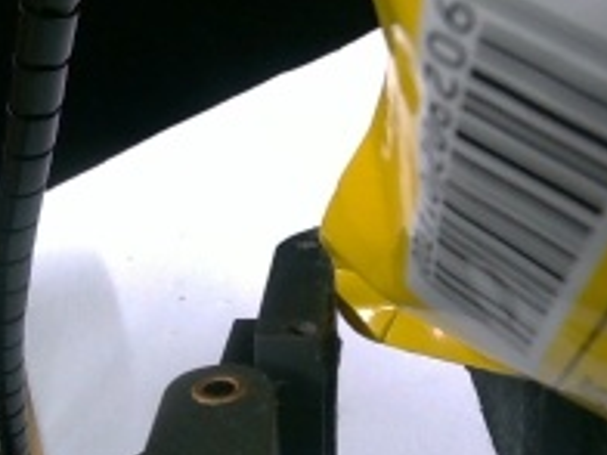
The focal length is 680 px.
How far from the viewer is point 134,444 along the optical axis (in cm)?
25.2

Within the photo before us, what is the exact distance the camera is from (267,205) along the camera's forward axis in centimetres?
32.2

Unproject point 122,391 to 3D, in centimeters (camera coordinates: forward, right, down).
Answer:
(27.1, -7.1, 6.5)

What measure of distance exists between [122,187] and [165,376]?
13.4cm

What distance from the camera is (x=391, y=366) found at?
24.0 centimetres

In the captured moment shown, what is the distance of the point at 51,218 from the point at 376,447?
0.229m

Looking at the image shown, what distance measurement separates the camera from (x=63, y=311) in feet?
1.031

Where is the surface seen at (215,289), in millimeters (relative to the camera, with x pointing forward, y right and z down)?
(294, -37, 27)

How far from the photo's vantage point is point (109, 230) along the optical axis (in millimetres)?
346

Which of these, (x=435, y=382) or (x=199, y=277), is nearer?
(x=435, y=382)

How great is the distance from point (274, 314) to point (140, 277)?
23.8cm

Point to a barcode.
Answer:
(565, 140)

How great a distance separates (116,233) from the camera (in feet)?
1.121

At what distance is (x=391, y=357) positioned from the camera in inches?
9.54

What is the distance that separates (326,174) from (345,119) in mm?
42

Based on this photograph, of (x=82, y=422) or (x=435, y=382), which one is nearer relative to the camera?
(x=435, y=382)

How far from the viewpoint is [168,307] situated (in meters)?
0.295

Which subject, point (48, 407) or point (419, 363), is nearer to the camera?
point (419, 363)
